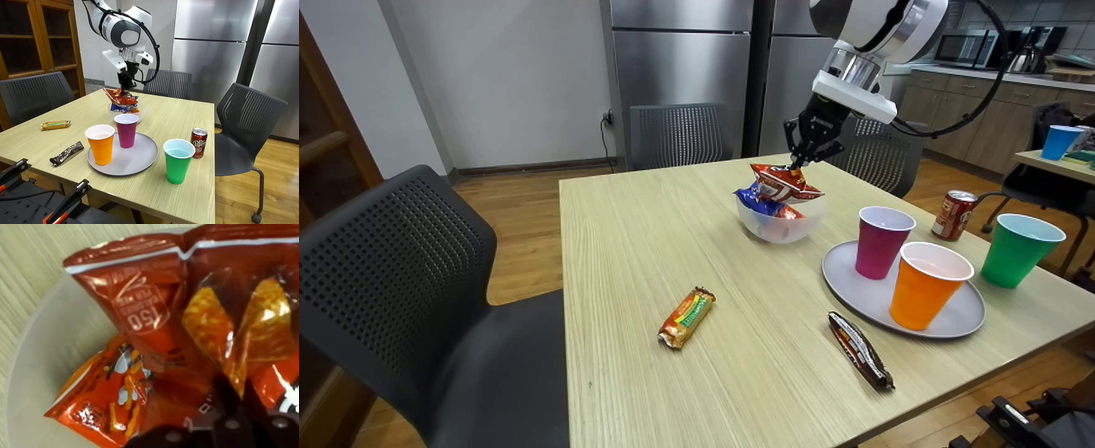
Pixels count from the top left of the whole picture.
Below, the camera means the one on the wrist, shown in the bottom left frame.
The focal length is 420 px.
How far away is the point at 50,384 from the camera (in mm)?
304

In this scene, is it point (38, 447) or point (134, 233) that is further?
point (134, 233)

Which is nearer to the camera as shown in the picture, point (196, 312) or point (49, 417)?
point (196, 312)

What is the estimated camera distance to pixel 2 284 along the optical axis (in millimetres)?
281

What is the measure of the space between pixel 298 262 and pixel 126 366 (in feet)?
0.53

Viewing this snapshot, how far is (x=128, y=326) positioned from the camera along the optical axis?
151 millimetres

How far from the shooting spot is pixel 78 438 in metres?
0.30

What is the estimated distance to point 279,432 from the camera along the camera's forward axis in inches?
4.66

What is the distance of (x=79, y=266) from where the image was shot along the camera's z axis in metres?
0.14

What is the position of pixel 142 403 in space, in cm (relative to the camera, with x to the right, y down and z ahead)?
(-0.5, 4.4, 27.7)

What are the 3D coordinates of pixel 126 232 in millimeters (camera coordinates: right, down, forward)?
(-16, -72, 302)

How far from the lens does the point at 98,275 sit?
0.14 metres

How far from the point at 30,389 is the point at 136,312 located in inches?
5.35

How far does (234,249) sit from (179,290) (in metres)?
0.02

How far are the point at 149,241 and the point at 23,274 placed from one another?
16.6 cm

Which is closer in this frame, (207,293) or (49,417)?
(207,293)

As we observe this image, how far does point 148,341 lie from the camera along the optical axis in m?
0.15
